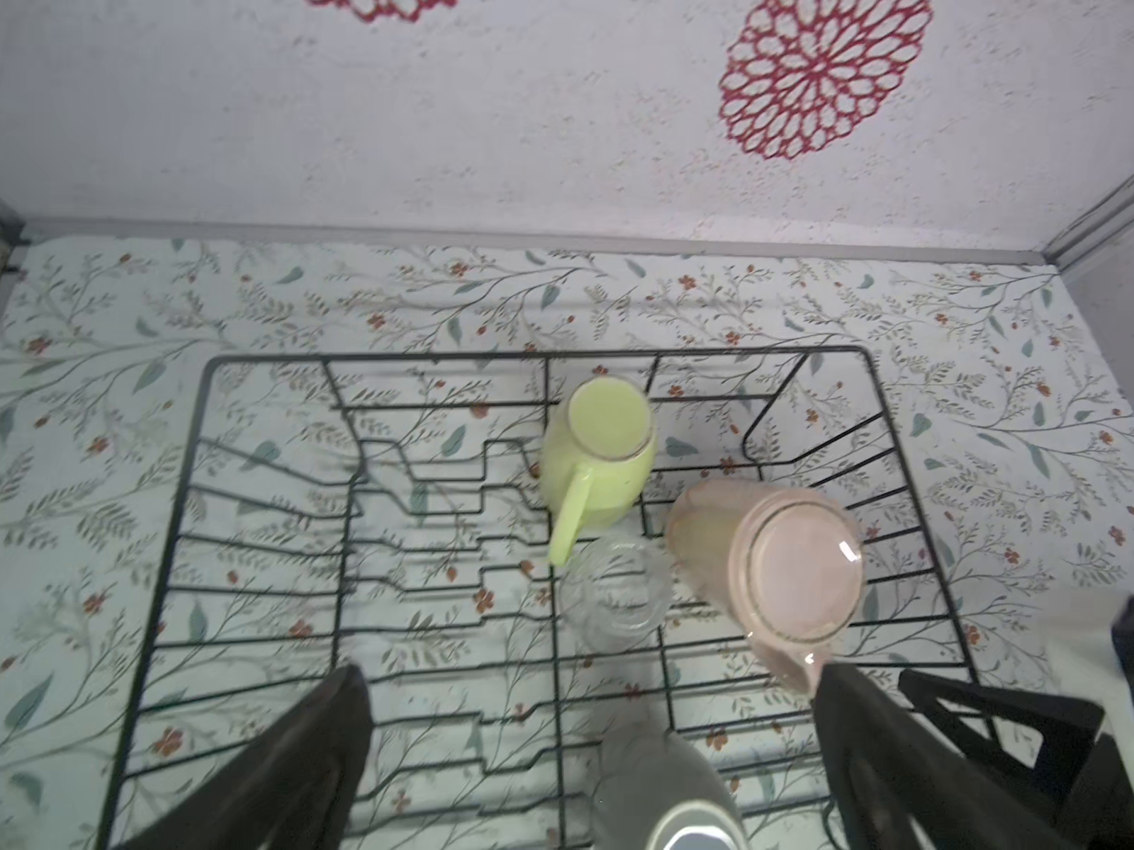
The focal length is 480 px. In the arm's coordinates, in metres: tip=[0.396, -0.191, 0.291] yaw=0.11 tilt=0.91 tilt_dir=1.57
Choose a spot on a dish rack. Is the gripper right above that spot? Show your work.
Dish rack: at (358, 533)
Going straight down, the gripper lands at: (555, 665)
Error right in the picture ≈ -0.153 m
Error up in the picture ≈ 0.087 m
Picture right, in the arm's axes = (cos(yaw), sin(yaw)) = (cos(0.11), sin(0.11)) = (0.994, 0.110)
Picture up, in the arm's axes = (-sin(yaw), cos(yaw)) = (-0.110, 0.994)
Move = error right × picture right + error up × picture up = -0.153 × (0.994, 0.110) + 0.087 × (-0.110, 0.994) = (-0.162, 0.070) m
Goal = tip + move = (0.396, -0.191) + (-0.162, 0.070) = (0.234, -0.121) m
Distance to move = √((-0.162)² + 0.070²) = 0.176 m
Lined up (within 0.02 m)? 0.176 ≥ 0.02, so no
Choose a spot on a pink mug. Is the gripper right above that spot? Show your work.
Pink mug: at (765, 547)
Going straight down, the gripper lands at: (555, 665)
Error right in the picture ≈ 0.102 m
Error up in the picture ≈ 0.054 m
Picture right, in the arm's axes = (cos(yaw), sin(yaw)) = (cos(0.11), sin(0.11)) = (0.994, 0.110)
Picture up, in the arm's axes = (-sin(yaw), cos(yaw)) = (-0.110, 0.994)
Move = error right × picture right + error up × picture up = 0.102 × (0.994, 0.110) + 0.054 × (-0.110, 0.994) = (0.095, 0.065) m
Goal = tip + move = (0.396, -0.191) + (0.095, 0.065) = (0.491, -0.126) m
Distance to move = √(0.095² + 0.065²) = 0.115 m
Lined up (within 0.02 m)? 0.115 ≥ 0.02, so no
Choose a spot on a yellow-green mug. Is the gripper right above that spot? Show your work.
Yellow-green mug: at (599, 435)
Going straight down, the gripper lands at: (555, 665)
Error right in the picture ≈ 0.016 m
Error up in the picture ≈ 0.118 m
Picture right, in the arm's axes = (cos(yaw), sin(yaw)) = (cos(0.11), sin(0.11)) = (0.994, 0.110)
Picture up, in the arm's axes = (-sin(yaw), cos(yaw)) = (-0.110, 0.994)
Move = error right × picture right + error up × picture up = 0.016 × (0.994, 0.110) + 0.118 × (-0.110, 0.994) = (0.003, 0.119) m
Goal = tip + move = (0.396, -0.191) + (0.003, 0.119) = (0.399, -0.072) m
Distance to move = √(0.003² + 0.119²) = 0.119 m
Lined up (within 0.02 m)? 0.119 ≥ 0.02, so no
